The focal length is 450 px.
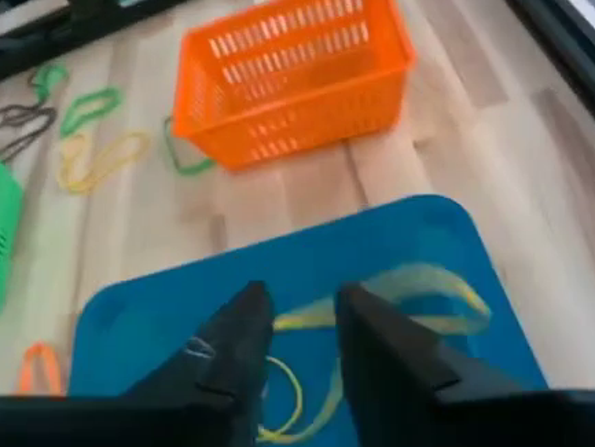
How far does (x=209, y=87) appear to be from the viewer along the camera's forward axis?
34.0 cm

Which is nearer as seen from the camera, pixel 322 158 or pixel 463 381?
pixel 463 381

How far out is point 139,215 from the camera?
0.330 metres

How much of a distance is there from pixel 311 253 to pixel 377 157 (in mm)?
110

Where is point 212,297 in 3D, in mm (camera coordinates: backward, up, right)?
(-231, -39, -45)

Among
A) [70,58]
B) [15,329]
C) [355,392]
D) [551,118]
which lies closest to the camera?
[355,392]

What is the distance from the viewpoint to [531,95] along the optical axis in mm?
288

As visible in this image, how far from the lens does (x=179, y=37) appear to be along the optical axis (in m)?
0.450

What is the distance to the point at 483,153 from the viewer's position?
0.275 meters

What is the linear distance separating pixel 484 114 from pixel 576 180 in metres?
0.069

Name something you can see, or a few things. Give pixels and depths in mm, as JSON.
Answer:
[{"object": "orange basket", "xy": [290, 72], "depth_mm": 359}]

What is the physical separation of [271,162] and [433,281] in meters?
0.146

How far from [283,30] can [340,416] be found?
270 millimetres

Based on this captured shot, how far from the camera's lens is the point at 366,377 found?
3.33 inches

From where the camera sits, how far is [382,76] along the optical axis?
0.255 metres

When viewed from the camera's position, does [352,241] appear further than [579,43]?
No

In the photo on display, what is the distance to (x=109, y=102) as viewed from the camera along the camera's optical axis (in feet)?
1.393

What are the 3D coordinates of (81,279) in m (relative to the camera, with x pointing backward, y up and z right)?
(-0.313, -0.041, -0.157)
